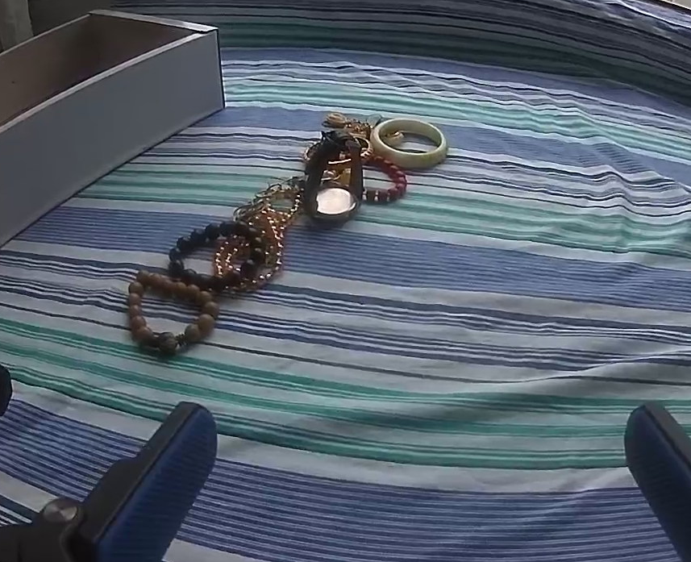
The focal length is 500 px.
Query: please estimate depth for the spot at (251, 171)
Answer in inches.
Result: 18.1 in
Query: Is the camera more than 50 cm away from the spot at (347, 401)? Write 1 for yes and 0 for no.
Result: 0
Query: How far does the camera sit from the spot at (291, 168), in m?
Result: 0.464 m
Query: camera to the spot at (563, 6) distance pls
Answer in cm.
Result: 60.3 cm
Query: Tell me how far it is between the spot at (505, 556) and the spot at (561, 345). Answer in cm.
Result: 15.3 cm
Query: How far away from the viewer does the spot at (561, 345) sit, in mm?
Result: 311 mm
